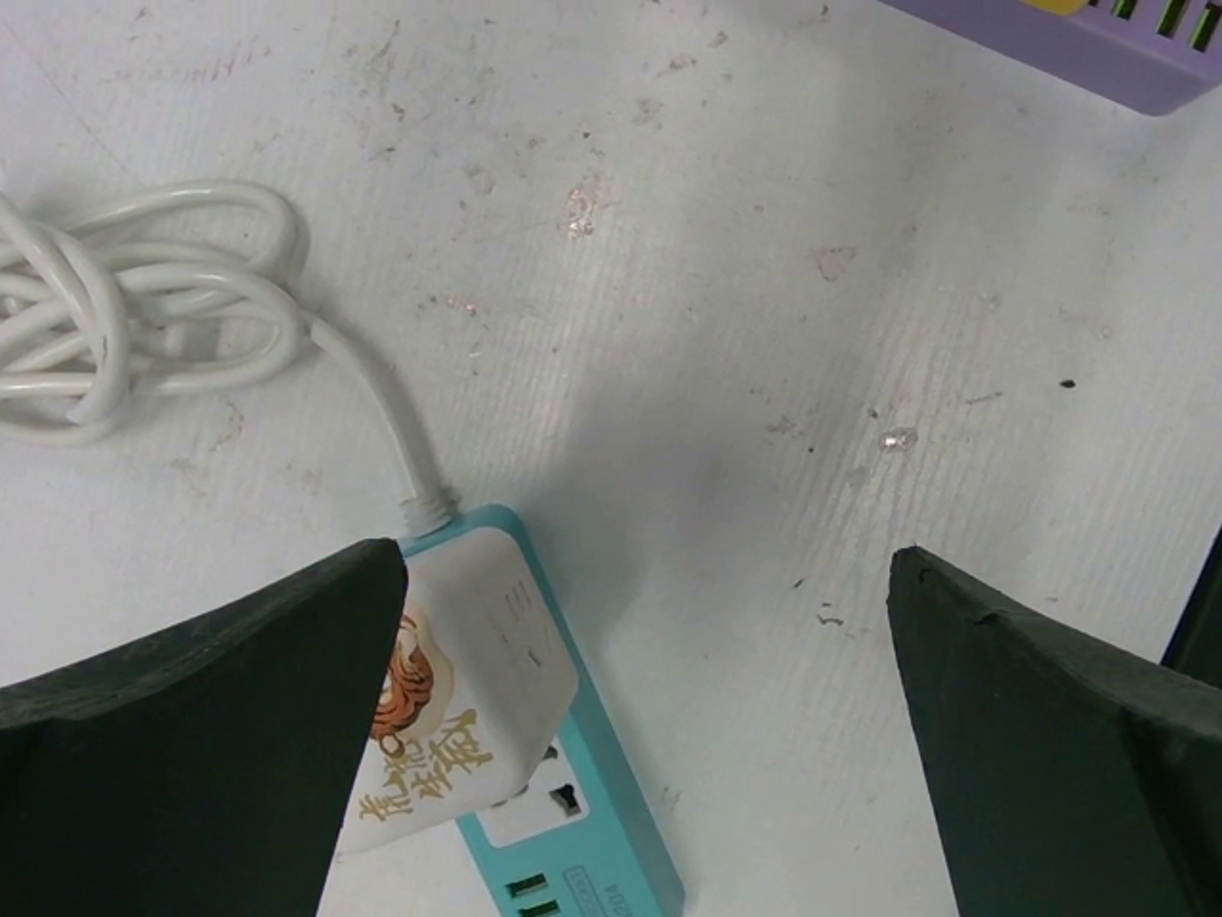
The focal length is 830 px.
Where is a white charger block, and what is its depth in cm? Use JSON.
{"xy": [482, 679], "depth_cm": 18.4}
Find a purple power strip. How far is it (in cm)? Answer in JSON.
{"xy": [1150, 52], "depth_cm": 21.3}
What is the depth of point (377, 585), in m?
0.14
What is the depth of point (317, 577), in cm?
12.1
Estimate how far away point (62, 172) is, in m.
0.26
